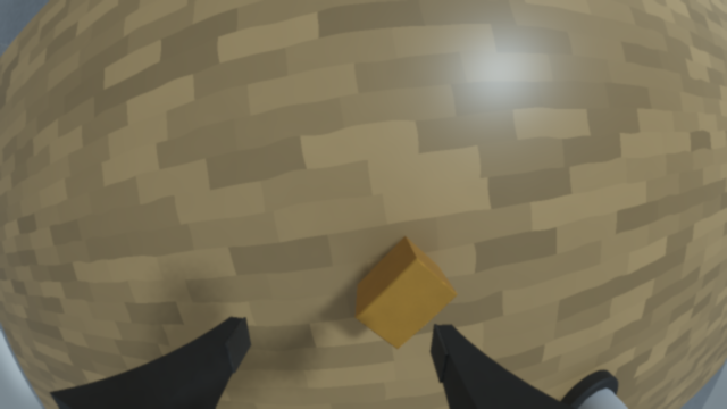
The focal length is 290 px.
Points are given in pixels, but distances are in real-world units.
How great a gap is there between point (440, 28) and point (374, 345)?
24.6cm

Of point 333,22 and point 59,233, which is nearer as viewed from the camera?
point 333,22

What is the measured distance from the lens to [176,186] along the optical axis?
0.199m

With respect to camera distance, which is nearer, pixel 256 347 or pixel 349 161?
pixel 349 161

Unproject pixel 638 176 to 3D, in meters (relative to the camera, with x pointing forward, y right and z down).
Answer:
(0.194, 0.264, -0.027)

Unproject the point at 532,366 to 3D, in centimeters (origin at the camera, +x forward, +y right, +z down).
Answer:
(22.1, 16.2, 15.5)

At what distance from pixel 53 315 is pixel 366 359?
0.437 meters

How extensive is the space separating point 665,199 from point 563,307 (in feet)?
0.567

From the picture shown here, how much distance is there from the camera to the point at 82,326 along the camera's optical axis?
22.5cm

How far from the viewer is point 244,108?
19.1 centimetres

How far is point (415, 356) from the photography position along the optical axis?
0.217 meters

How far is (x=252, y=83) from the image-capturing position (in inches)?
7.42

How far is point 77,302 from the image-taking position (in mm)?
220

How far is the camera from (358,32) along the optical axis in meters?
0.183

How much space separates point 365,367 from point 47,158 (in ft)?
1.358

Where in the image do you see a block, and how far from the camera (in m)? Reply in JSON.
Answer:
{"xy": [402, 293], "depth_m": 0.156}

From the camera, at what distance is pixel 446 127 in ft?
0.630
